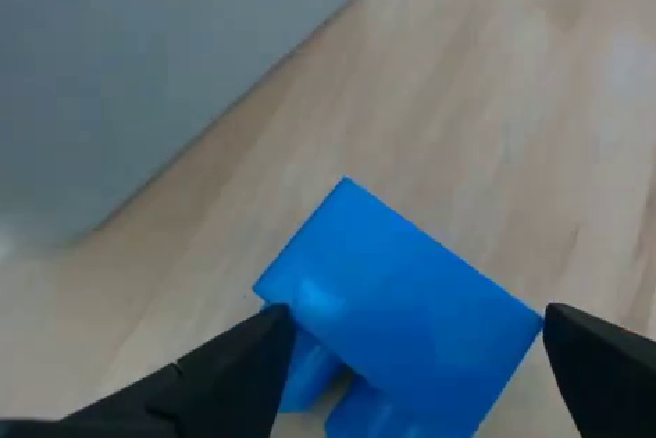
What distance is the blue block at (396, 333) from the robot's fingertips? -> 0.2 inches.
